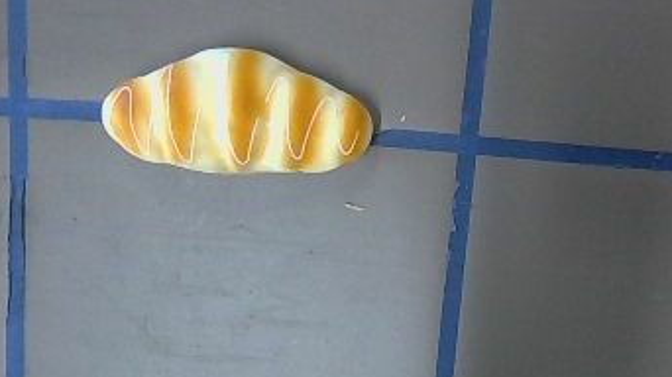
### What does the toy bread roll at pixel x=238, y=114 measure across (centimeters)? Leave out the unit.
6.4

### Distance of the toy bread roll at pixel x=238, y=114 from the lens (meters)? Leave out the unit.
0.470

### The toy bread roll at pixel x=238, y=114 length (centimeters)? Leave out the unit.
14.0

